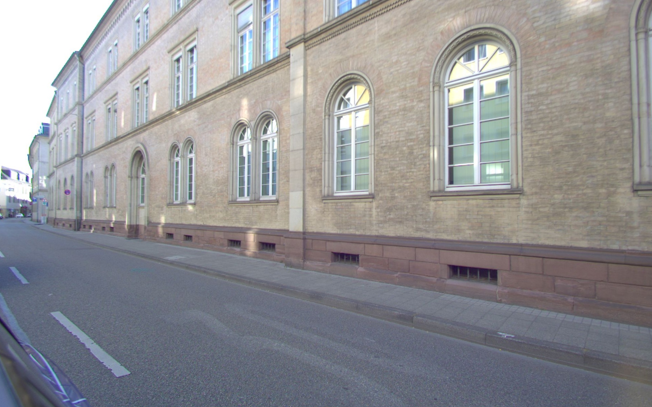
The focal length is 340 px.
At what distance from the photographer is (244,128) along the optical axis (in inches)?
470

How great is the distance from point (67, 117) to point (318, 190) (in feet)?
107

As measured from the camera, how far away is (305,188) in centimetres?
885

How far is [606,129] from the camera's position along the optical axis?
477cm

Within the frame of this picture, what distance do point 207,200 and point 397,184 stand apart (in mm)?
8536

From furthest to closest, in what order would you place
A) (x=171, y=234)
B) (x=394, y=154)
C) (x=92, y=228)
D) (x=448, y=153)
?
(x=92, y=228) → (x=171, y=234) → (x=394, y=154) → (x=448, y=153)

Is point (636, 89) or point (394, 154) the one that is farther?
point (394, 154)

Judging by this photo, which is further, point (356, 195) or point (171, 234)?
point (171, 234)

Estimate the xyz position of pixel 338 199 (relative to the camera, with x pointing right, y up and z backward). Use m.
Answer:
(0.30, 0.09, -8.00)

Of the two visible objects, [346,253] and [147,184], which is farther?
[147,184]

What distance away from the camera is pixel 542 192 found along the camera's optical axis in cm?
525

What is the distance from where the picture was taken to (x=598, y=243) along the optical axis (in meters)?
4.79

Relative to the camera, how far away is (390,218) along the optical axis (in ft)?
23.3

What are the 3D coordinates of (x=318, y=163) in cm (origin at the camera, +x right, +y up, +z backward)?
(-19, 98, -859)

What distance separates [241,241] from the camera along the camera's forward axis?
11.2 m

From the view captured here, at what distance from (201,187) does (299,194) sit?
20.4 feet

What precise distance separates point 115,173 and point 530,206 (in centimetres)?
2283

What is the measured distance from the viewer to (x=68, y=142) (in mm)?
31149

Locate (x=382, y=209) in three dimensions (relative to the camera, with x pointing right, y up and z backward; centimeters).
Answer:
(119, -13, -724)

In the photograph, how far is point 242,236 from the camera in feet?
36.7

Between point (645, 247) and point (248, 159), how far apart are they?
10.3 meters

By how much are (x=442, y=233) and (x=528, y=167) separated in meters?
1.76

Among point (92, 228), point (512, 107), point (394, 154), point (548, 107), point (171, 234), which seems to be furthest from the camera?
point (92, 228)
